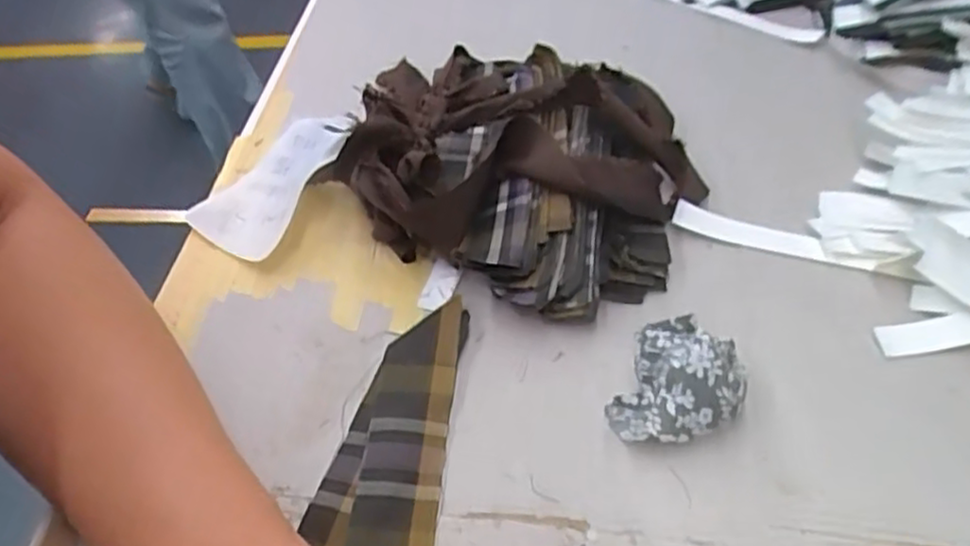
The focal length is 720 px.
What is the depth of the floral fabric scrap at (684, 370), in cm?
28.8
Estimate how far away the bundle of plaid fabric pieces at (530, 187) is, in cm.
38.9
